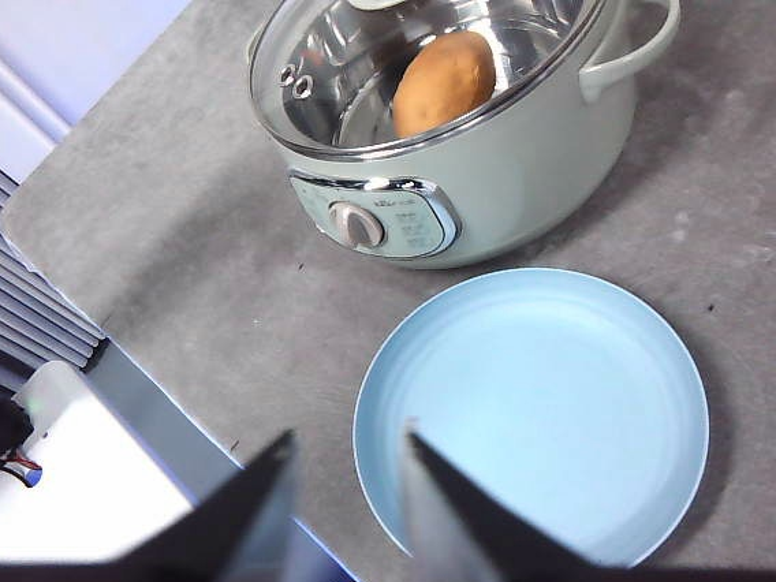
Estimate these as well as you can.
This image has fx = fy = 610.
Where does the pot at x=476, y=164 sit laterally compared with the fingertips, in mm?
Right 72 millimetres
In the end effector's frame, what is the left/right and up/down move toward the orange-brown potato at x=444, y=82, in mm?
Right 63 millimetres; up 75 millimetres
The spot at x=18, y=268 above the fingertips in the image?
Yes
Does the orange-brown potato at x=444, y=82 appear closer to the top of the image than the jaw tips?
Yes
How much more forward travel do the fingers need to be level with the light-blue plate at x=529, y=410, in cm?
21.6 centimetres
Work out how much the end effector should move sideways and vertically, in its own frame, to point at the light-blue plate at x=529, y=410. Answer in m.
Right 0.110 metres; down 0.112 metres
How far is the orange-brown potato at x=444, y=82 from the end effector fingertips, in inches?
13.0 inches
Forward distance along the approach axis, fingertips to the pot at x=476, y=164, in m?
0.242 metres
